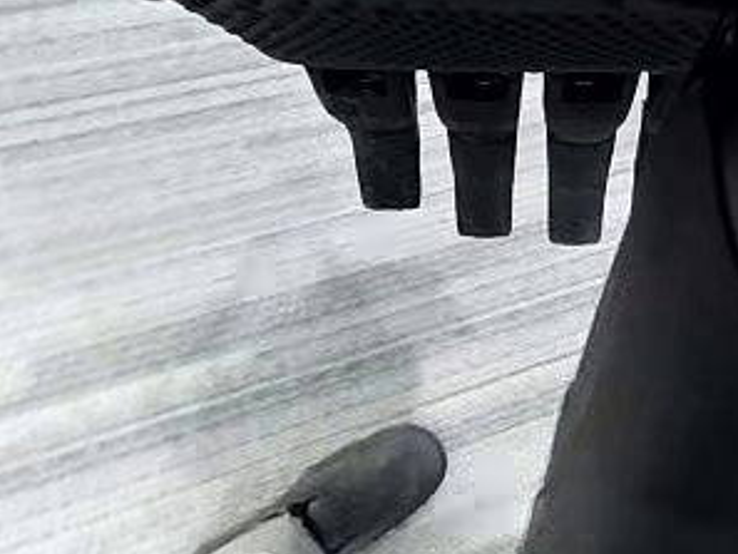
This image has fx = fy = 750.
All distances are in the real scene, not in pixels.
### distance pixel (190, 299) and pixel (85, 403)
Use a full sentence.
A string stretched from pixel (190, 299) to pixel (85, 403) would measure 9.2 centimeters.

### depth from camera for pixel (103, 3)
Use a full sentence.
From the viewpoint of this photo, pixel (103, 3) is 59.3 centimeters away.

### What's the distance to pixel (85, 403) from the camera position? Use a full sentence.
Seen from the camera, pixel (85, 403) lies at a depth of 57.9 centimeters.

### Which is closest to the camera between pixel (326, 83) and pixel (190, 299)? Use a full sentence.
Between pixel (326, 83) and pixel (190, 299), the one that comes first in depth is pixel (326, 83).

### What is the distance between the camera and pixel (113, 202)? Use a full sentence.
The camera is separated from pixel (113, 202) by 58.6 centimeters.

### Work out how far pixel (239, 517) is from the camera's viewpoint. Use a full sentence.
The distance from the camera to pixel (239, 517) comes out to 57.3 centimeters.

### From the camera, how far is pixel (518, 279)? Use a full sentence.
The range from the camera to pixel (518, 279) is 58.9 centimeters.

